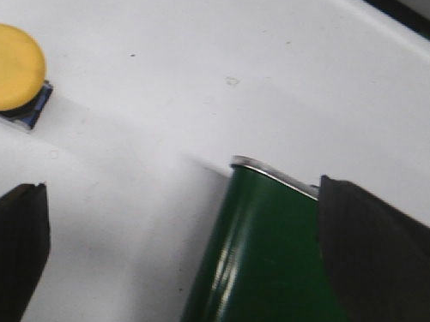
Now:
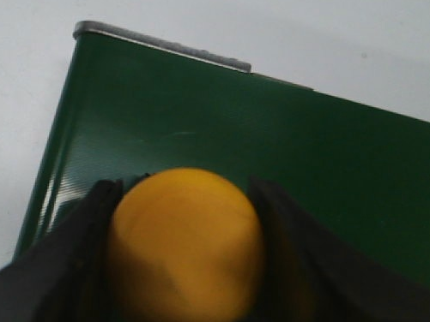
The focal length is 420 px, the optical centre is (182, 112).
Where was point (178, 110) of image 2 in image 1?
[314, 256]
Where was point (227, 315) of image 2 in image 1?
out of view
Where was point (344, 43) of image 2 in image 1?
[423, 177]
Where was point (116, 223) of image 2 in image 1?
out of view
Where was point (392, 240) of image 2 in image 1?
out of view
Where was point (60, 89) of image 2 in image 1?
[178, 181]
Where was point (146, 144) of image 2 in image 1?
[284, 284]
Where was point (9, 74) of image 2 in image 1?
[138, 159]
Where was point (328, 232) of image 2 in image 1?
on the gripper
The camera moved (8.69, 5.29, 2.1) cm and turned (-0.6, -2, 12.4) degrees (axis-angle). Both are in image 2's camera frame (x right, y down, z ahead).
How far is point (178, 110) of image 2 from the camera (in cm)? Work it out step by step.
In image 1: (314, 256)
Lens distortion: small
With the camera's turn undone = (314, 256) rotated by (0.6, 2, -12.4) degrees = (358, 219)
Disparity in x = 358 - 178 = 180 px
Pixels from centre = 358 - 182 = 176 px
Depth = (focal length * move right - pixels from centre * move ahead) / disparity = (420 * 8.69 - 176 * 2.1) / 180 = (3649.8 - 369.6) / 180 = 3280.2 / 180 = 18.2 cm
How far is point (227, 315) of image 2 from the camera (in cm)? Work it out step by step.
In image 1: out of view, so can't triangulate
Depth by eye ≈ 9.8 cm
